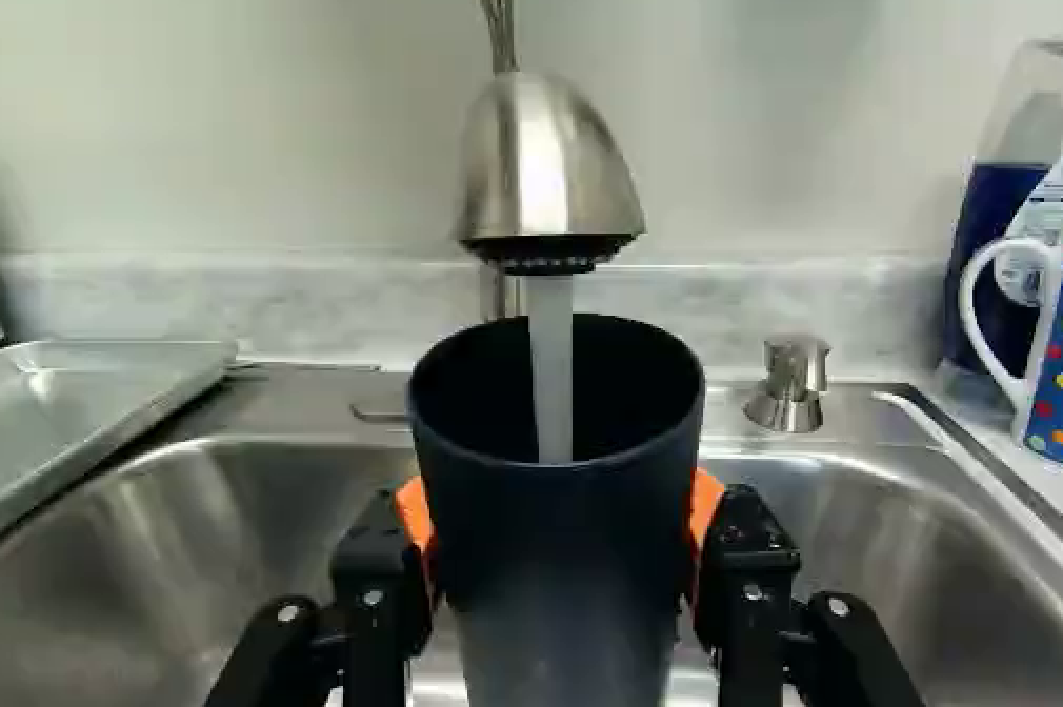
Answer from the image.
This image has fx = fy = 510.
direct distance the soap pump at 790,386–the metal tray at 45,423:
560 mm
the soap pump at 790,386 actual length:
66 mm
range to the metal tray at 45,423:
385 mm
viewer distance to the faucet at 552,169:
122 mm
